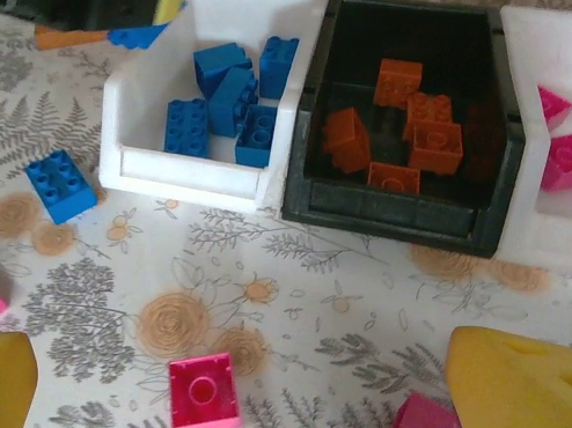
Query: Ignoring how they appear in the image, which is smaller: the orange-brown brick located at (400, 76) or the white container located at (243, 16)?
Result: the orange-brown brick
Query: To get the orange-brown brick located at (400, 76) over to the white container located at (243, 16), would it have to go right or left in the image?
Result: left
